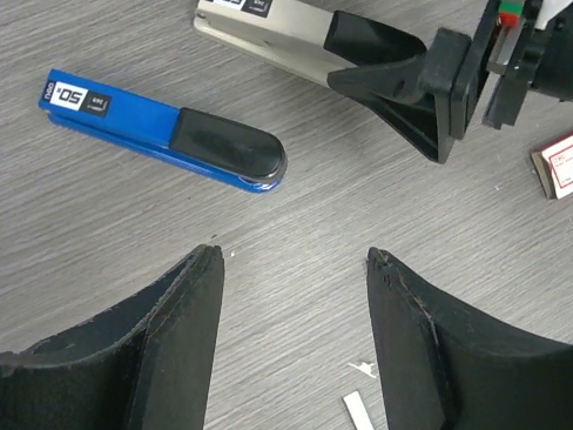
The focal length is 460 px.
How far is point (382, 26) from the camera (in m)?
0.273
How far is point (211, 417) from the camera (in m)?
0.311
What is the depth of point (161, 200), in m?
0.303
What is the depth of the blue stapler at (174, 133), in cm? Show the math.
Physical size ≈ 14.5 cm
Endpoints: (43, 90), (286, 171)
Size in pixels = √((286 - 43)² + (171 - 90)²) = 256 px
Depth = focal length · physical size / size in pixels = 460 · 14.5 / 256 = 26.1 cm
